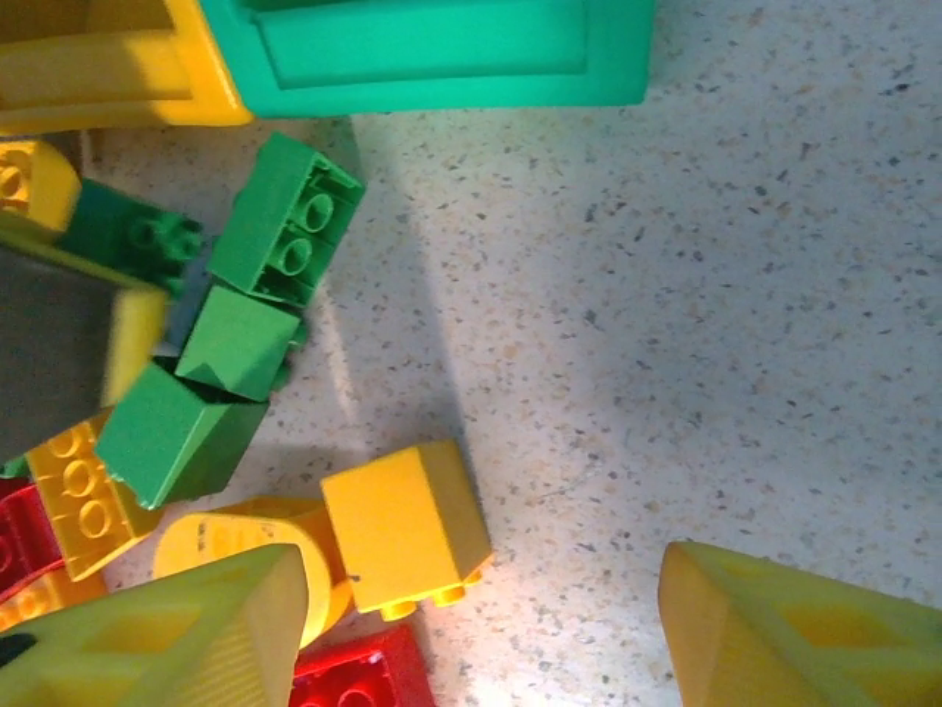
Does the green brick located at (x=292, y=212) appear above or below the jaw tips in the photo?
Above.
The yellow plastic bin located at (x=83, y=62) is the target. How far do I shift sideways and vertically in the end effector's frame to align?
Left by 12.9 cm and up by 7.7 cm.
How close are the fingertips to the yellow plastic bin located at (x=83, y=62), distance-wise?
20.6 cm.
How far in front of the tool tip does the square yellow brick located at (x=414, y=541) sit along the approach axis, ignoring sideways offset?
4.8 cm.
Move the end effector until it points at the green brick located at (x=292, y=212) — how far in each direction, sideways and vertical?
Left by 5.9 cm and up by 3.3 cm.
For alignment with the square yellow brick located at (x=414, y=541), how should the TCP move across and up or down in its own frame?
Left by 1.7 cm and down by 3.9 cm.
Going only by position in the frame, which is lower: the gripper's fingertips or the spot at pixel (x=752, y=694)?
The spot at pixel (x=752, y=694).
